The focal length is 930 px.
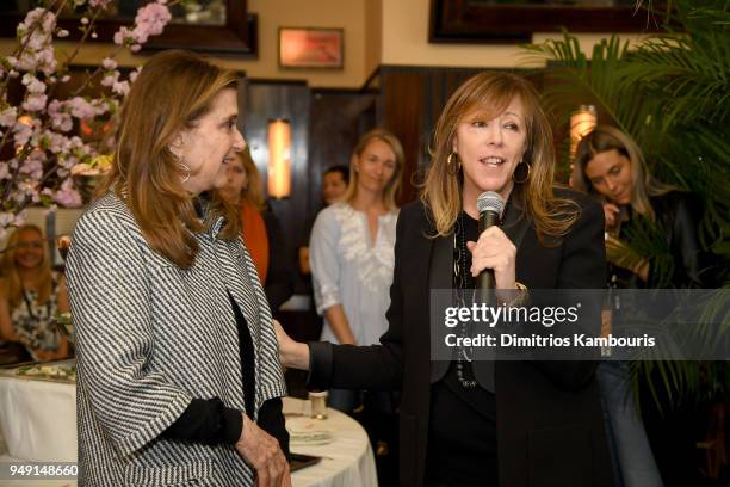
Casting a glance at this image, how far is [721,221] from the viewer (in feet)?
10.3

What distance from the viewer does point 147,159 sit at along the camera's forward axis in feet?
5.89

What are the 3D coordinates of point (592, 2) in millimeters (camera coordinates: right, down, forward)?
(1721, -1820, 7031)

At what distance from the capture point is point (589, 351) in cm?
195

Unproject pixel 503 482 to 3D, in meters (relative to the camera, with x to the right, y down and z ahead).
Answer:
(0.29, 0.49, 1.91)

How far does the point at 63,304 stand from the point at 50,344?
0.84 feet

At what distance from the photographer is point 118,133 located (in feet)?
6.14

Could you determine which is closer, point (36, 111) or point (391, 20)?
point (36, 111)

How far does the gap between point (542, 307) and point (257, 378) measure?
0.62 metres

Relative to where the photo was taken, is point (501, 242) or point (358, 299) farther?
point (358, 299)

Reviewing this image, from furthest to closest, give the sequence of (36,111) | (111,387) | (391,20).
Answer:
(391,20)
(36,111)
(111,387)

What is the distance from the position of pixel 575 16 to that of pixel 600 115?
2.78ft

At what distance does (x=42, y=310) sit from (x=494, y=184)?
4077mm

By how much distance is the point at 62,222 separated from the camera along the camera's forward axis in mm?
7043

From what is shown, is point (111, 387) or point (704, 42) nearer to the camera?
point (111, 387)

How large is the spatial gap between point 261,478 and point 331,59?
8.00 metres

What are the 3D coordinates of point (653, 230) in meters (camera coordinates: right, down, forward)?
(1.20, -0.05, 3.88)

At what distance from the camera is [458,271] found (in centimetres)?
209

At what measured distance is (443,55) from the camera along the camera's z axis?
7.22m

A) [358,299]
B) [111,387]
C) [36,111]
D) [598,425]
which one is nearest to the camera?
[111,387]

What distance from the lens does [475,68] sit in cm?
724

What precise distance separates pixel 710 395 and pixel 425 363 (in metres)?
1.93

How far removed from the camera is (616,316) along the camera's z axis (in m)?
3.70
